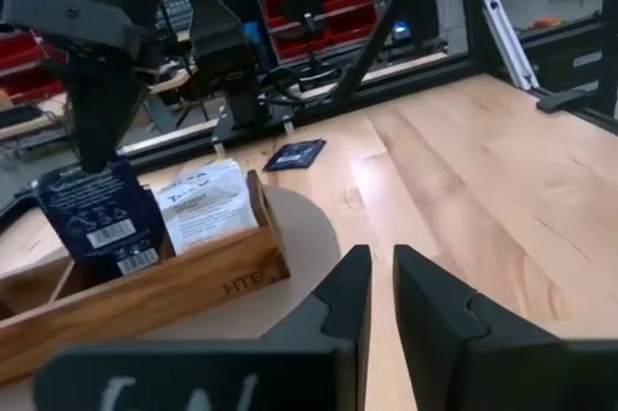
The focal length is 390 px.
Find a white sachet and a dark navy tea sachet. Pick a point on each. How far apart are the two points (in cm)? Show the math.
White sachet: pixel (204, 200), depth: about 29.1 cm
Dark navy tea sachet: pixel (96, 212), depth: about 28.5 cm
Gap in the image plane: about 7.9 cm
Depth gap = 29.1 - 28.5 = 0.6 cm
Total distance = sqrt(gap in the image plane^2 + depth gap^2) = sqrt(7.9^2 + 0.6^2) = 7.9 cm
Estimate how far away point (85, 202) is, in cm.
27.8
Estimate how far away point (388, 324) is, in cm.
24.2
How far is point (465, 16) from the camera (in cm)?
55.7
